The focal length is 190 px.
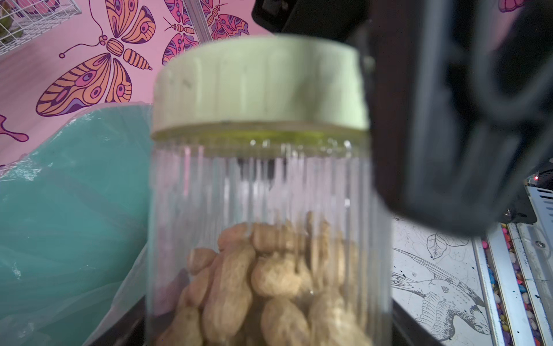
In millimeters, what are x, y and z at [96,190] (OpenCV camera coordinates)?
(-223, 25, 255)

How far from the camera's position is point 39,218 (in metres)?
0.21

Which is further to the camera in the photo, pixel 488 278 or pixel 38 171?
pixel 488 278

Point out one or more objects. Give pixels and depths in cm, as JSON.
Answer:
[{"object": "teal bin", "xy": [60, 195], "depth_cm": 22.1}]

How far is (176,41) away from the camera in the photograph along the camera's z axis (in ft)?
1.96

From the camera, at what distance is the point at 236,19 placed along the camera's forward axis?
1.979 ft

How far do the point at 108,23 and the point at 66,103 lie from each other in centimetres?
19.5

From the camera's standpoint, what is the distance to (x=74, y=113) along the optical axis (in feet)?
1.35

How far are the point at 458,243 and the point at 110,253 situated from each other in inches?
20.83

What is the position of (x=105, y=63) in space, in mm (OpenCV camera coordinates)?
(-372, -229, 448)

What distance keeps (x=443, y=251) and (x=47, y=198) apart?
53.8cm

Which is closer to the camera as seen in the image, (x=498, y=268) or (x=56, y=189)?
(x=56, y=189)

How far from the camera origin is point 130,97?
507 mm

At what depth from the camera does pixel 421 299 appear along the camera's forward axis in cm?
28.0

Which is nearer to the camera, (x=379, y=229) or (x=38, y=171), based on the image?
(x=379, y=229)

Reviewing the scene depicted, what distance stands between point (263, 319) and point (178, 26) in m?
0.75

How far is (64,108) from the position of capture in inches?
15.63

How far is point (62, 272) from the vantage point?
0.22 m
